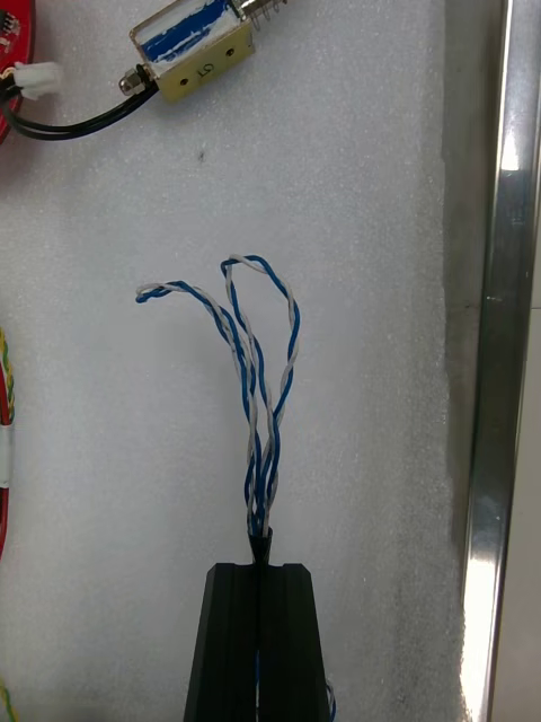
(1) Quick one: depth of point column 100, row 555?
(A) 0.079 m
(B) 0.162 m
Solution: B
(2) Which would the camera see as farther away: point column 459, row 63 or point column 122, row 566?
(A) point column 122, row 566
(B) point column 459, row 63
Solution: A
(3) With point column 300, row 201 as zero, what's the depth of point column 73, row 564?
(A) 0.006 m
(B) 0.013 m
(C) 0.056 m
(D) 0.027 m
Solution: D
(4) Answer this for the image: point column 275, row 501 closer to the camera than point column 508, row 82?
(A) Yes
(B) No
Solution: B
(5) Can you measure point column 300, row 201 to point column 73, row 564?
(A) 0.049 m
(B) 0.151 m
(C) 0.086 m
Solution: B
